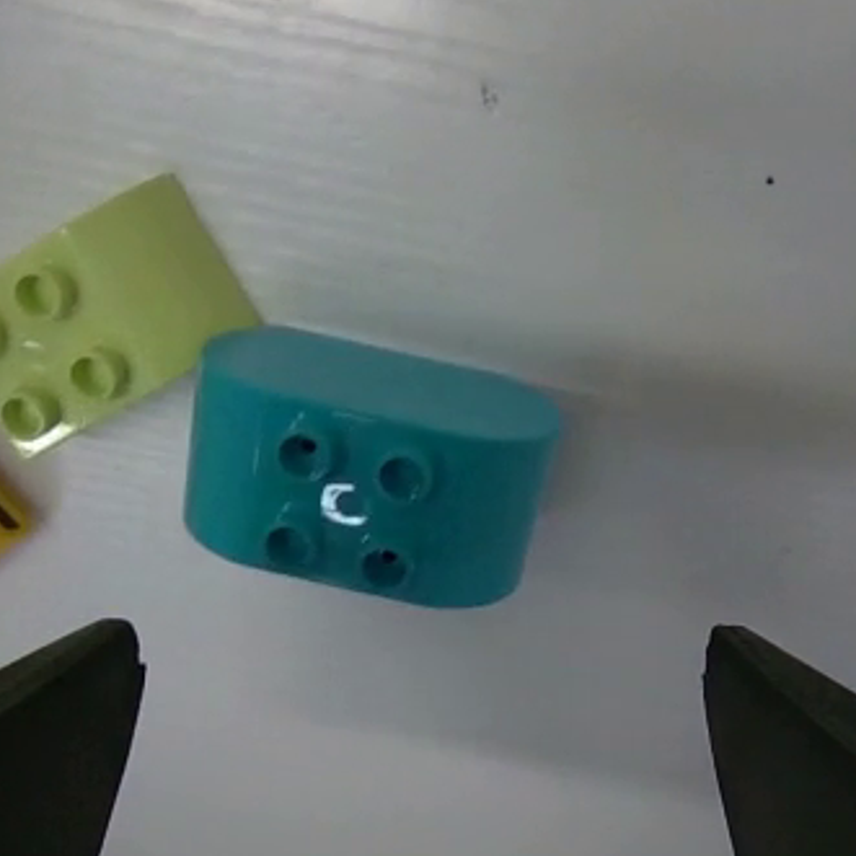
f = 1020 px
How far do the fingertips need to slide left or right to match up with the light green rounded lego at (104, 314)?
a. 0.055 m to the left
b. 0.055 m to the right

a

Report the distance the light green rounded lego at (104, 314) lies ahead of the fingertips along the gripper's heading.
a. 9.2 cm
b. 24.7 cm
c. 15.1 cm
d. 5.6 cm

d

